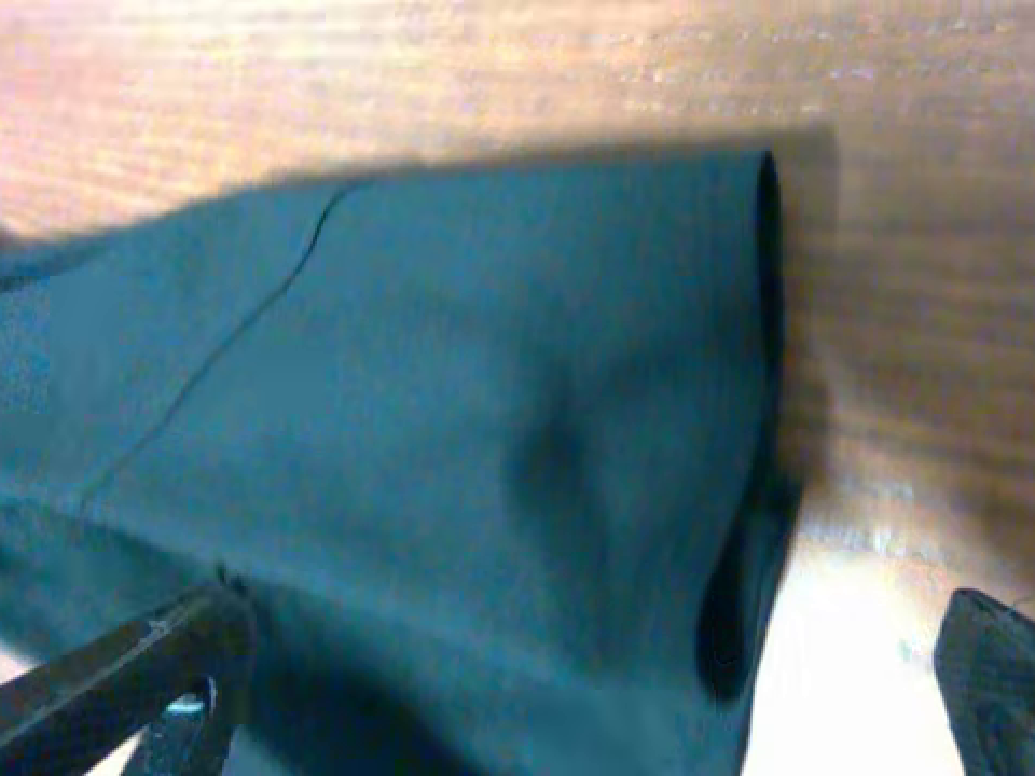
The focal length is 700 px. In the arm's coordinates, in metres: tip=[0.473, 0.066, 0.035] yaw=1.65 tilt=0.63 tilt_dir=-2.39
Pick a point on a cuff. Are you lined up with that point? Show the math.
Cuff: pixel (449, 434)
Where the gripper would land if it went straight down: (680, 583)
Offset right in the image ≈ -0.051 m
Offset up in the image ≈ 0.027 m
Image right, in the arm's axes = (cos(yaw), sin(yaw)) = (cos(1.65), sin(1.65)) = (-0.079, 0.997)
Image up, in the arm's axes = (-sin(yaw), cos(yaw)) = (-0.997, -0.079)
Move = offset right × image right + offset up × image up = -0.051 × (-0.079, 0.997) + 0.027 × (-0.997, -0.079) = (-0.023, -0.053) m
New position = tip + move = (0.473, 0.066) + (-0.023, -0.053) = (0.450, 0.013) m
Length of the move = √((-0.023)² + (-0.053)²) = 0.058 m
Lined up (within 0.02 m)? 0.058 ≥ 0.02, so no
